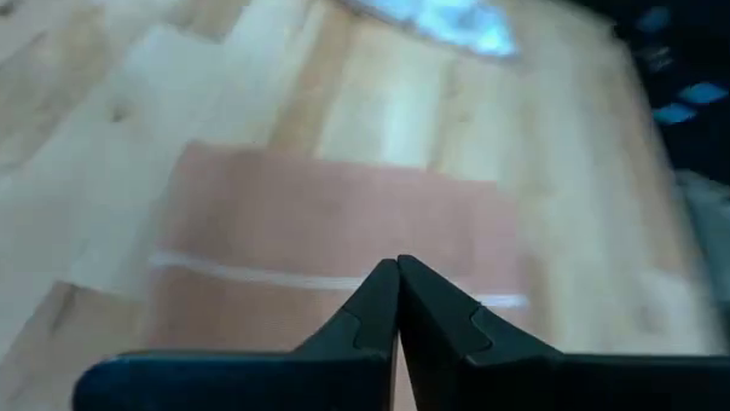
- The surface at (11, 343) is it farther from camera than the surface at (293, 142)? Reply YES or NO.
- NO
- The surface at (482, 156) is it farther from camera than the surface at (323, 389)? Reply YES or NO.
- YES
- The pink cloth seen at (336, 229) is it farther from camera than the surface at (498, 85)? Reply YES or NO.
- NO
